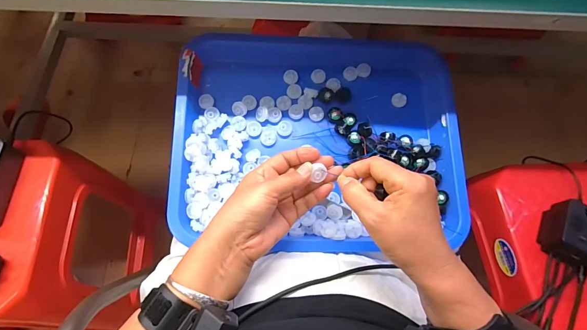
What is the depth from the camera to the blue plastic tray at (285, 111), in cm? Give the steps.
Opposite edges: (171, 142), (461, 144)
True span across the line of sight ≈ 39.9 cm
Apparent span = √((461 − 171)² + (144 − 142)²) = 290 px
Focal length ≈ 310 px
Distance from the camera = focal length × true span ÷ apparent span = 310 × 39.9 ÷ 290 = 42.7 cm
